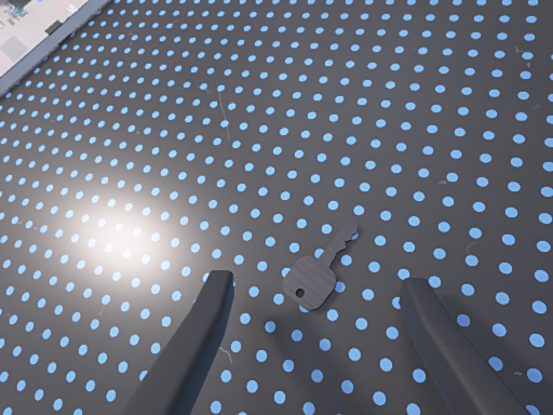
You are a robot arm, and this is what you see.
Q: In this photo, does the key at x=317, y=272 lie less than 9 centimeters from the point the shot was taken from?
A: No.
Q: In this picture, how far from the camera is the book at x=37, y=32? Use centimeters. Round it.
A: 27 centimeters, roughly.
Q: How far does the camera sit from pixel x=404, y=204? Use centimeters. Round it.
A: I'd say 16 centimeters.
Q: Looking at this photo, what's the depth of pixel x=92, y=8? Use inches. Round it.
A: I'd say 11 inches.
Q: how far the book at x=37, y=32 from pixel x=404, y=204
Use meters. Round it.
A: Somewhere around 0.29 meters.
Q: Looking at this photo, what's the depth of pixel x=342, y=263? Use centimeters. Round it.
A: Roughly 16 centimeters.
